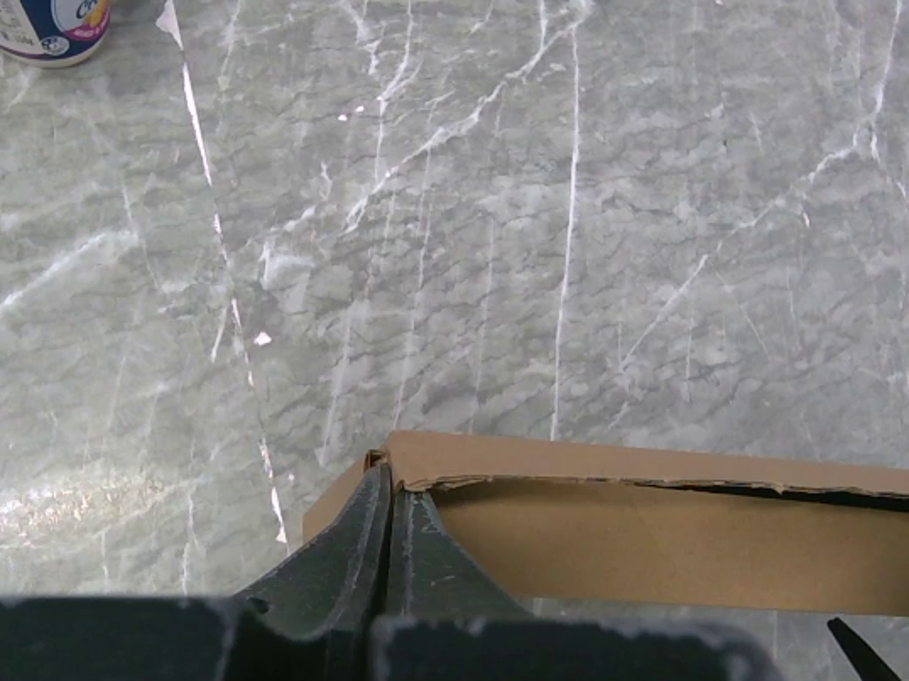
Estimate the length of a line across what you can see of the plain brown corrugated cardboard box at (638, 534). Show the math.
Real size ≈ 4.3 cm
Opposite edges: (633, 600), (645, 451)
Size in the image = √((645 - 633)² + (600 - 451)²) = 149 px
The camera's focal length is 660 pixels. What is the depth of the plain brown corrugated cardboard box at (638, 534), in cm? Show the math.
Depth = focal length · real size / size in the image = 660 · 4.3 / 149 = 19.0 cm
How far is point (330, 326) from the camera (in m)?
0.297
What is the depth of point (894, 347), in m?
0.391
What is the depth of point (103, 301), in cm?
27.2
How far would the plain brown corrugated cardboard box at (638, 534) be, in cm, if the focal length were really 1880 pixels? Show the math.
Depth = focal length · real size / size in the image = 1880 · 4.3 / 149 = 54.3 cm
